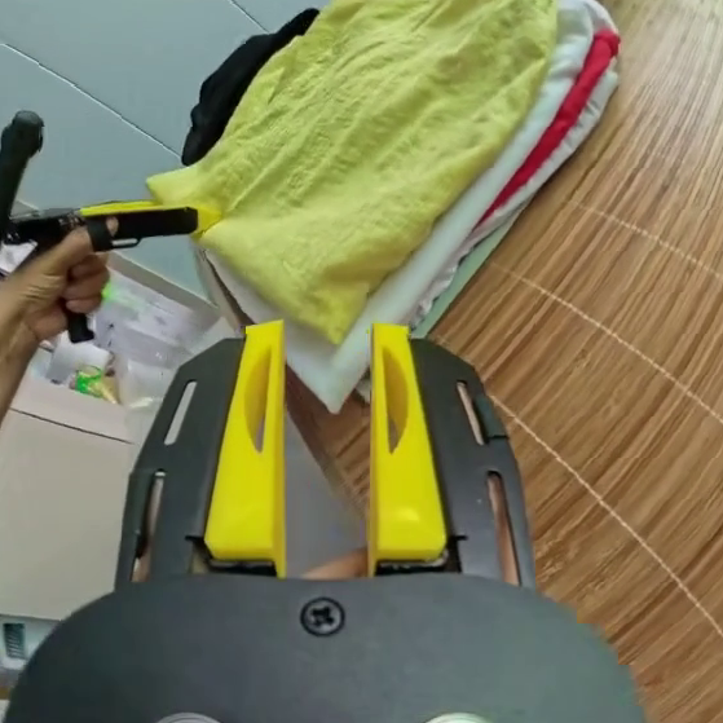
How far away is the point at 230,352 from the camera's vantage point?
0.327ft

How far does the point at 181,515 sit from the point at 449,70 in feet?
1.183

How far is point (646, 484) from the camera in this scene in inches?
6.56

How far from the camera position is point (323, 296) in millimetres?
270

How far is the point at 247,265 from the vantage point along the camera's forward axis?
305mm

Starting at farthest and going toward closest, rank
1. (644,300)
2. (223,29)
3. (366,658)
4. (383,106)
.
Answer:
1. (223,29)
2. (383,106)
3. (644,300)
4. (366,658)

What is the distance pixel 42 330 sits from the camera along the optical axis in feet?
0.789

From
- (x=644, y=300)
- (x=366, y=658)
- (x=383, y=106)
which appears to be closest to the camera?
(x=366, y=658)

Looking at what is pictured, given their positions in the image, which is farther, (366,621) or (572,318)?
(572,318)

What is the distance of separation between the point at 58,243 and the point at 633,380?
0.435 metres

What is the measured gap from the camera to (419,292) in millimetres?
265

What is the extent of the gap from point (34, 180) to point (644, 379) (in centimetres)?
177.7

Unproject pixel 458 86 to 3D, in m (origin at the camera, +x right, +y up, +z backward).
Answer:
(0.086, 0.229, -0.247)

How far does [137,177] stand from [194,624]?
1.643m

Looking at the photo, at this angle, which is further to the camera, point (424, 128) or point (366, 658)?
point (424, 128)

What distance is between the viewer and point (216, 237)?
34.2 centimetres

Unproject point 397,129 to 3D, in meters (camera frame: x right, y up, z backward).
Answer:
(0.033, 0.193, -0.267)

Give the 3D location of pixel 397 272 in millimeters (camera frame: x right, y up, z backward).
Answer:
(28, 68, -272)

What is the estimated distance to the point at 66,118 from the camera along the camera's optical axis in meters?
0.882

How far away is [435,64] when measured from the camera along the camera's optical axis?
10.23 inches

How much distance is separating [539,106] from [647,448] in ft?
0.848

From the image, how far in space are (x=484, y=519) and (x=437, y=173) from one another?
0.247 metres
